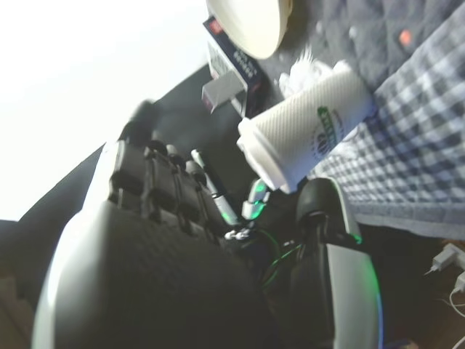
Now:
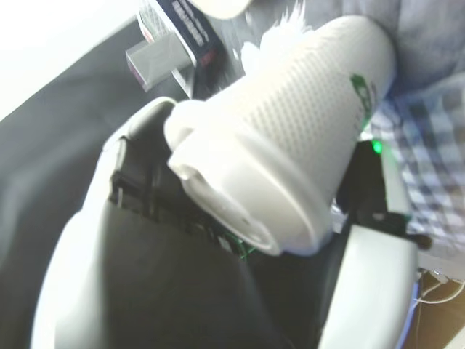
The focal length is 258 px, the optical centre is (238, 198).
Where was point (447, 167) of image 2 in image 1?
[408, 142]
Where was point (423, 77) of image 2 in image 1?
[377, 84]
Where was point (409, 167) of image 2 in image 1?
[389, 147]
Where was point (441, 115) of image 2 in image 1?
[393, 107]
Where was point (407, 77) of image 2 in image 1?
[370, 85]
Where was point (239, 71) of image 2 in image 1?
[278, 95]
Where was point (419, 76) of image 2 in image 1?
[376, 84]
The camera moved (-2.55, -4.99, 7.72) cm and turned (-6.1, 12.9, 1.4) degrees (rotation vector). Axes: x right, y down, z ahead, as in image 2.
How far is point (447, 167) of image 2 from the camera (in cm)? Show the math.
Same point in image 1: (408, 142)
Lens distortion: too large to triangulate
Depth ≈ 12.5 cm
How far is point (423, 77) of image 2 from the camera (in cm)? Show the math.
Same point in image 1: (377, 84)
Lens distortion: too large to triangulate
Depth ≈ 11.0 cm
